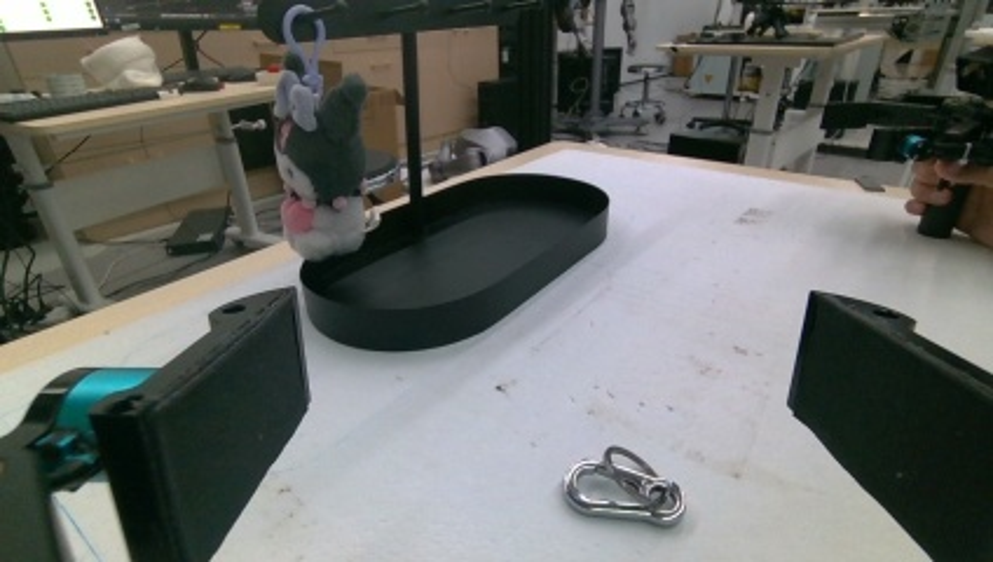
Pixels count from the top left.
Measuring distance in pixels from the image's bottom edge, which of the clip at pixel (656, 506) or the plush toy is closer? the clip
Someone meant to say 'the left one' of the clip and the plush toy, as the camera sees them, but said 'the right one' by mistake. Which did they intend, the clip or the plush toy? the plush toy
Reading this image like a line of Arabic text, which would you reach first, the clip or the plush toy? the clip
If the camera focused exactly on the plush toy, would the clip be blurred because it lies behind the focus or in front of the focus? in front of the focus
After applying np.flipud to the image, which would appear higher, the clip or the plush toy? the clip
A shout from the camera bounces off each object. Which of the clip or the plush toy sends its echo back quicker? the clip
